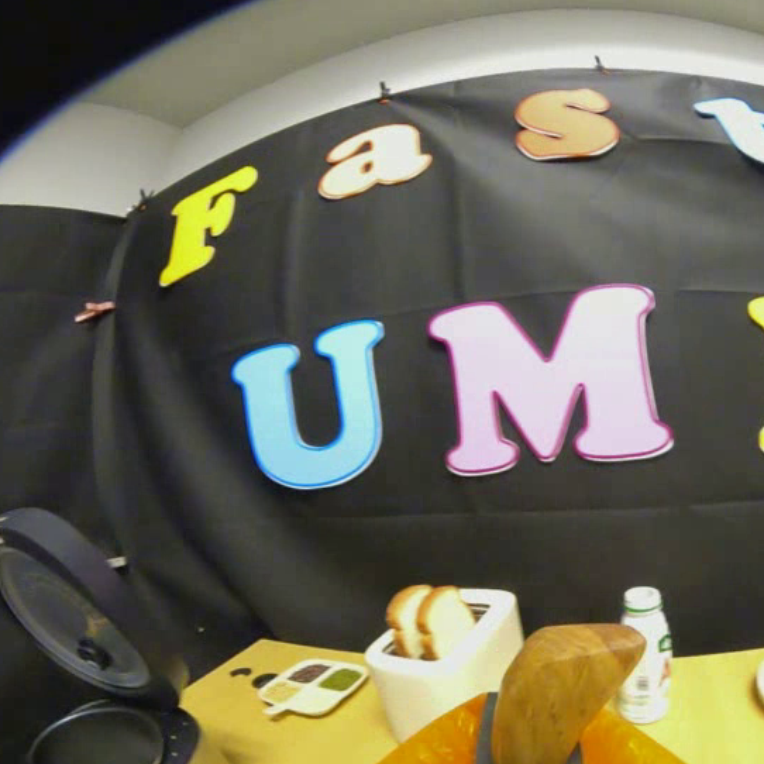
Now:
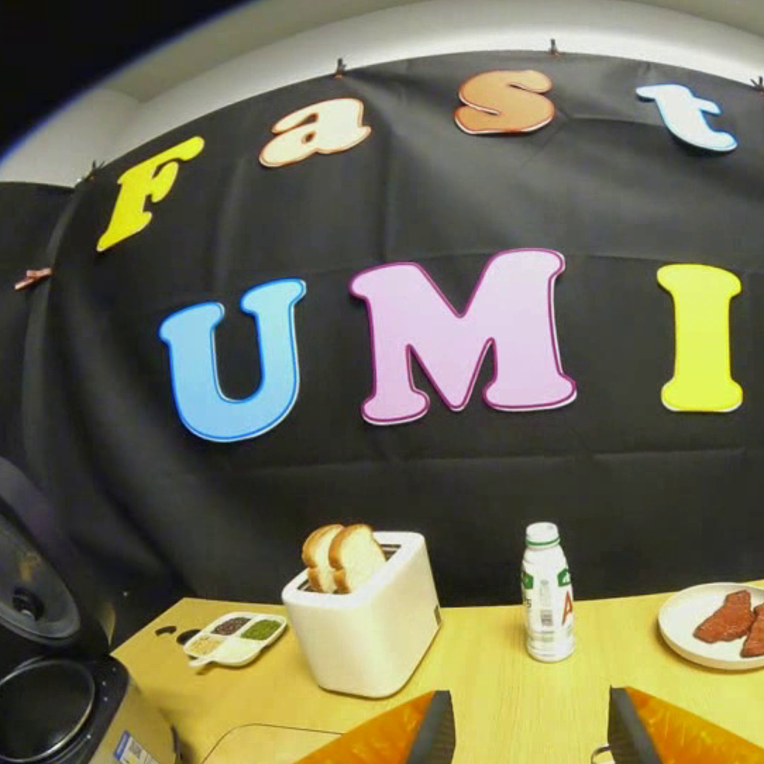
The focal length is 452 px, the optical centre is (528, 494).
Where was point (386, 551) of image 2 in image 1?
[476, 612]
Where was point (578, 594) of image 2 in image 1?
[675, 654]
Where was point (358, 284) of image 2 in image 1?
[438, 325]
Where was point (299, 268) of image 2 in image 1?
[374, 308]
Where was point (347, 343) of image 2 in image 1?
[429, 389]
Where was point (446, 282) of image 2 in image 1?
[530, 323]
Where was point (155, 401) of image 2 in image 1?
[231, 444]
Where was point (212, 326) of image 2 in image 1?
[286, 368]
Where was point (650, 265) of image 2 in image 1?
[740, 298]
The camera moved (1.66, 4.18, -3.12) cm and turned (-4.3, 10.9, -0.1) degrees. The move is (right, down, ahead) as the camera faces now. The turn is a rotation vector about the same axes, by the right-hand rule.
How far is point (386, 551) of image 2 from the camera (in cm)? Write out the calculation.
Match in image 1: (476, 612)
Lens distortion: too large to triangulate
Depth by eye ≈ 58.5 cm
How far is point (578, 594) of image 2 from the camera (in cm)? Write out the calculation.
Match in image 1: (675, 654)
Lens distortion: too large to triangulate
Depth by eye ≈ 83.4 cm
